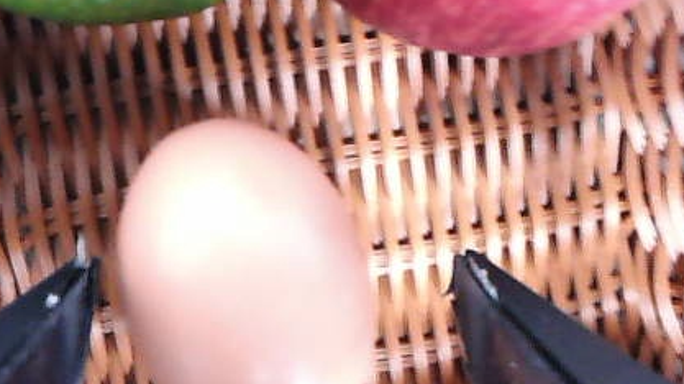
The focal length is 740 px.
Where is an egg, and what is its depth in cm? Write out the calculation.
Position in the image: (246, 286)
Opposite edges: (130, 330), (361, 249)
Span in pixels = sqrt((361 - 130)^2 + (330 - 249)^2) = 245 px
Physical span ≈ 4.1 cm
Distance from the camera = focal length * physical span / span in pixels = 740 * 4.1 / 245 = 12.4 cm
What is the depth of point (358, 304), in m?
0.124
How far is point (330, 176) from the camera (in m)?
0.158
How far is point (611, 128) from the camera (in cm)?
15.7
